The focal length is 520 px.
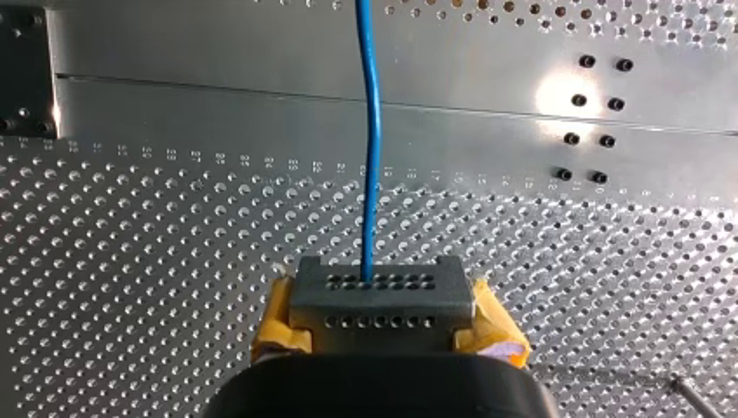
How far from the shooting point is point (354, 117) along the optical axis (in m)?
0.42

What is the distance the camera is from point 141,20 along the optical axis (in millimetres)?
402

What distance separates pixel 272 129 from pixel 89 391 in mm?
310

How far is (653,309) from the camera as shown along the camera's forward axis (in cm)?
48.1

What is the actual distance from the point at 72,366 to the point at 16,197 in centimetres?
16.5

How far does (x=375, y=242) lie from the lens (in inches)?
18.51

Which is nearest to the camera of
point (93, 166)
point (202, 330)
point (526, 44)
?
point (526, 44)

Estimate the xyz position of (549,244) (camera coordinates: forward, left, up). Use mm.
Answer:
(460, -156, -18)

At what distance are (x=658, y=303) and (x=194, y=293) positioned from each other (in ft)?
1.38

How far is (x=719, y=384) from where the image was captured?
0.51 metres

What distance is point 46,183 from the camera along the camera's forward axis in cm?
44.0

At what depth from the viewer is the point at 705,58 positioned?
41.4 centimetres

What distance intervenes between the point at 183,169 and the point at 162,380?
20.6 cm

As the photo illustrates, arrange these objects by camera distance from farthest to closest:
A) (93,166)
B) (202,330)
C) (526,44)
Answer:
(202,330), (93,166), (526,44)

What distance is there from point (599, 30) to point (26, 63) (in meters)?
0.44

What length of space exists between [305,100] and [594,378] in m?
0.37

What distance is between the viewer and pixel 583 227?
456mm

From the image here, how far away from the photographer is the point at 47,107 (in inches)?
16.41

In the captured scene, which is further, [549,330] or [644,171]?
[549,330]

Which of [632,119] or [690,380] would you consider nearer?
[632,119]

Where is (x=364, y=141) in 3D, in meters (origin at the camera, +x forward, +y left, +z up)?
(0.432, 0.006, 0.067)

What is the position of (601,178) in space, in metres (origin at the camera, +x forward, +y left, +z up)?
(0.441, -0.193, 0.038)
